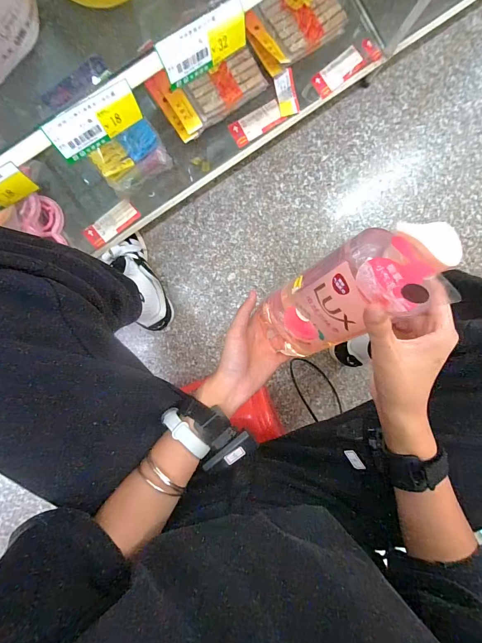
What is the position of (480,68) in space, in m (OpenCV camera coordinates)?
(0.512, -0.541, 0.689)

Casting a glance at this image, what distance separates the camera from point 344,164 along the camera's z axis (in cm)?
70.2

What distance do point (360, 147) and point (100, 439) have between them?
74.0 centimetres

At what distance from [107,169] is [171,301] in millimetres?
284

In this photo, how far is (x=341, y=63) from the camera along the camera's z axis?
22.92 inches

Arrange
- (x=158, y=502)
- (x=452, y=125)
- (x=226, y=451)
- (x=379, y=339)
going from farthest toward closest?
1. (x=452, y=125)
2. (x=226, y=451)
3. (x=158, y=502)
4. (x=379, y=339)

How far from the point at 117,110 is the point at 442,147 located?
727 millimetres

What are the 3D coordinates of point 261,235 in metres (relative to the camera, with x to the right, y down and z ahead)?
(0.046, -0.190, 0.710)

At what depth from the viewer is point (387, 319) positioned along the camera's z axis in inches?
9.95

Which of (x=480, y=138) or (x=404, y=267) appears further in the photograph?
(x=480, y=138)

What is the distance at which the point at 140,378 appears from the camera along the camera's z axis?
0.38 meters

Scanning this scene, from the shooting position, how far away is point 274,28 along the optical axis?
54.5 cm

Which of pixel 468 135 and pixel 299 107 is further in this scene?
pixel 468 135

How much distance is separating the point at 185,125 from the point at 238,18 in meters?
0.30

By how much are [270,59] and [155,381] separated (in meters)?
0.58

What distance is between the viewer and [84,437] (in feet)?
1.11

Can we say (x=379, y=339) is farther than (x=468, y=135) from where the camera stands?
No

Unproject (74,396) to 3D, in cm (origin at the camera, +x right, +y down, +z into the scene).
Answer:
(-17.5, 7.9, 33.9)

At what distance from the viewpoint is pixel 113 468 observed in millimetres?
346

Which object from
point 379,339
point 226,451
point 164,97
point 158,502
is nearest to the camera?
point 379,339

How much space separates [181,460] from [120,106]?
0.35 m

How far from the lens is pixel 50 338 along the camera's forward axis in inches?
12.81

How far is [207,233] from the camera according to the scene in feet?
2.30
